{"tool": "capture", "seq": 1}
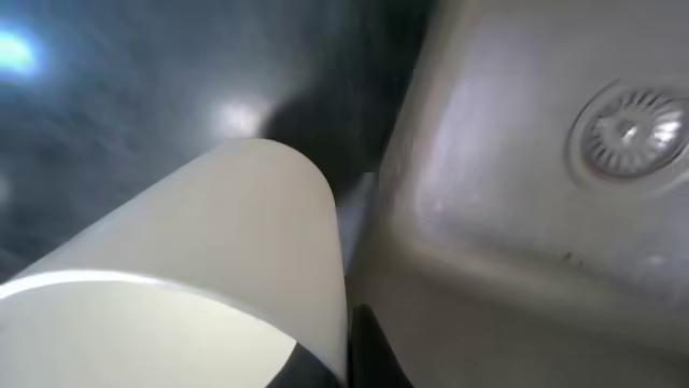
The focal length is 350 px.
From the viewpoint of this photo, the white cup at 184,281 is 2.2 inches away.
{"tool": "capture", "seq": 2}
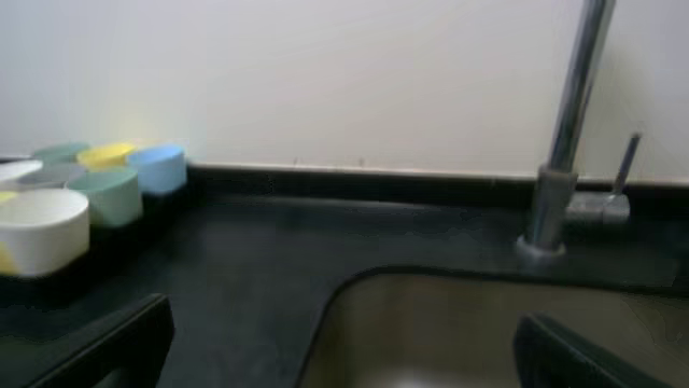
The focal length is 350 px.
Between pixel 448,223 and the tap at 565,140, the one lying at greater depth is pixel 448,223.
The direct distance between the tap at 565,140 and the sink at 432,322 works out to 8.4 inches.
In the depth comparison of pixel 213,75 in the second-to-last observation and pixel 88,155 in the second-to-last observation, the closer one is pixel 213,75 in the second-to-last observation.
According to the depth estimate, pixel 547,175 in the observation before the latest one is 5.7 inches from the camera.
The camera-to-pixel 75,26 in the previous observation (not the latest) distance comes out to 5.6 inches.
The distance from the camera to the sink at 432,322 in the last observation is 12.3 inches.
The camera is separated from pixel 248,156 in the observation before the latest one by 4.4 inches.
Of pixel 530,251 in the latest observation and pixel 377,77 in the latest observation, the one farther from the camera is pixel 377,77 in the latest observation.
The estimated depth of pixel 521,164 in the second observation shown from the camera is 17.8 inches.
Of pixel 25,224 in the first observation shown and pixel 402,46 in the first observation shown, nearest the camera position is pixel 402,46 in the first observation shown.
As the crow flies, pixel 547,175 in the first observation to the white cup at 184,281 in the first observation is 5.7 inches.
